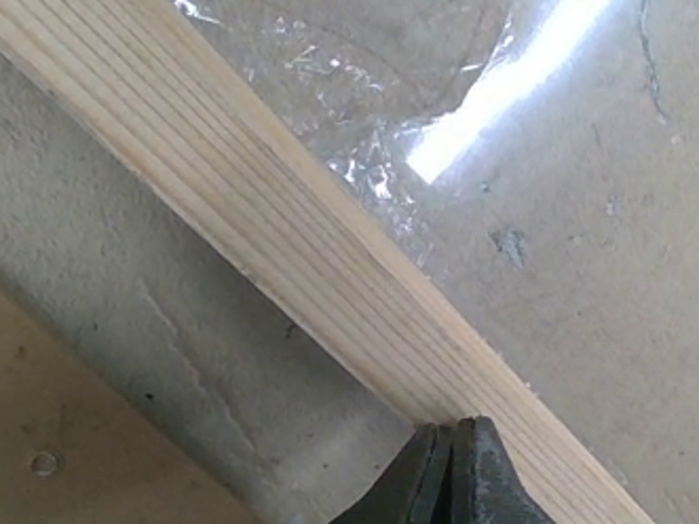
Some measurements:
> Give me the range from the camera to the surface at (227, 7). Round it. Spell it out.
Five inches.
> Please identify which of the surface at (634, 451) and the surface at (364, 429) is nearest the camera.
The surface at (364, 429).
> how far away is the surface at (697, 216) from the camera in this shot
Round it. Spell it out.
Seven inches.
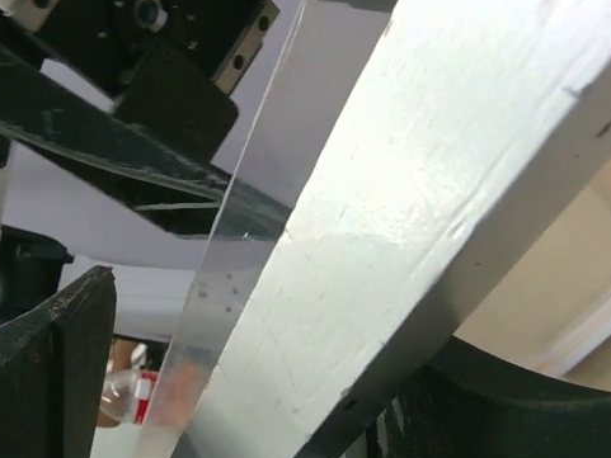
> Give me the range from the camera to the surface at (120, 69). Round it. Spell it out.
Eight inches.
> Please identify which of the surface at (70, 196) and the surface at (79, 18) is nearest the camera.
The surface at (79, 18).
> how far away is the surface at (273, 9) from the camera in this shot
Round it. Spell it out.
Nine inches.
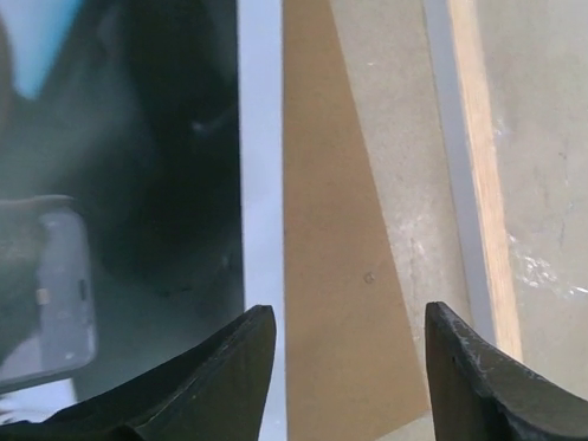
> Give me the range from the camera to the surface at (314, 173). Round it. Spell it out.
Nine inches.
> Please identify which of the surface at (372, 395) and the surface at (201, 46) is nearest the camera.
The surface at (201, 46).
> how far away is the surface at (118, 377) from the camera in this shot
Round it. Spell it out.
Eight inches.
